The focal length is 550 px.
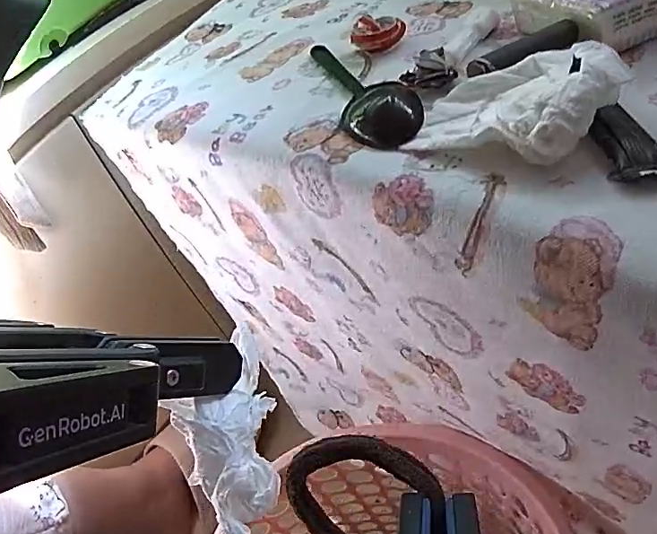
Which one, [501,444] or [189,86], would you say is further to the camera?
[189,86]

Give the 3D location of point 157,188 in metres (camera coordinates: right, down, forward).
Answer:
(-0.103, -0.049, 0.319)

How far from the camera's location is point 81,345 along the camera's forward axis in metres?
0.168

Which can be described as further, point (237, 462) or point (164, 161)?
point (164, 161)

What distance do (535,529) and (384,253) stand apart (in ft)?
0.719

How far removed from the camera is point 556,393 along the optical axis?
7.27 inches

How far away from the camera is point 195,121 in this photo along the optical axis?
25.7cm

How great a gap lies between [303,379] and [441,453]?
5.35 inches

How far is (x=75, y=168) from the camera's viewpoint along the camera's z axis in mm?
444

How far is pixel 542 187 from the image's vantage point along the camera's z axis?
15.6cm

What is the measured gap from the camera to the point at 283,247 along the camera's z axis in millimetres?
256

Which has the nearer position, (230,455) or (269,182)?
(230,455)

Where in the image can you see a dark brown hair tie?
[338, 471]

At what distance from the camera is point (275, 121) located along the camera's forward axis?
0.753 ft

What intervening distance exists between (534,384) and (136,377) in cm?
14.3

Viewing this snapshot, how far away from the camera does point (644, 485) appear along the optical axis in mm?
192

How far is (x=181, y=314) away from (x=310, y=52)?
385 millimetres

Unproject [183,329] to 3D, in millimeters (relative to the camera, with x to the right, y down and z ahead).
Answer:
(-162, 64, 596)
